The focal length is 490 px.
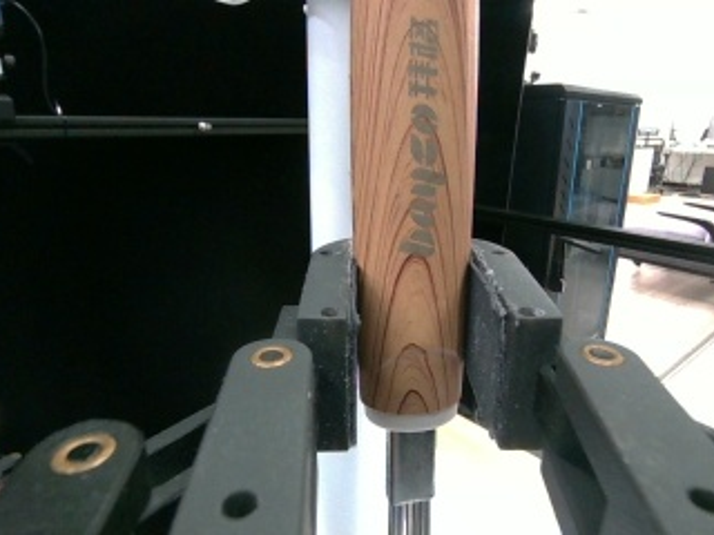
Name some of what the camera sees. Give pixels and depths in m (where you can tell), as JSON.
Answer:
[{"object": "white pole", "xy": [329, 134]}, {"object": "wooden handle", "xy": [416, 201], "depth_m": 0.090}]

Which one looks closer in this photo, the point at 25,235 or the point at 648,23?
the point at 25,235

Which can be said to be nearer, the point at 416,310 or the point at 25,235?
the point at 416,310

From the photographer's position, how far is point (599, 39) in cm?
415.9

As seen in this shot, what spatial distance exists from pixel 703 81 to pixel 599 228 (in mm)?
3675

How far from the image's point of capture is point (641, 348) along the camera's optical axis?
220.4cm

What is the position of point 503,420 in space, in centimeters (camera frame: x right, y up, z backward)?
(2.4, -2.5, -7.8)

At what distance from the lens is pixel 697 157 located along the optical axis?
12.517 ft

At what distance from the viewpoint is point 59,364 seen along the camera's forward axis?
1038 mm

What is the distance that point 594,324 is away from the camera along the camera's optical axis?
1.983 meters

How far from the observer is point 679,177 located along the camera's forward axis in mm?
3943

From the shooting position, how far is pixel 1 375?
97.5cm

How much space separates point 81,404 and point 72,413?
0.024 metres

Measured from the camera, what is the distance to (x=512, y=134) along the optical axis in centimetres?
134.2

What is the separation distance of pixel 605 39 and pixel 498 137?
144.83 inches

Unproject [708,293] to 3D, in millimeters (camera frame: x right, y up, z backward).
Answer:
(2166, -158, -2859)

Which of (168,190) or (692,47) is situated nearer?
(168,190)

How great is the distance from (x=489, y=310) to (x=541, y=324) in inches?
0.43
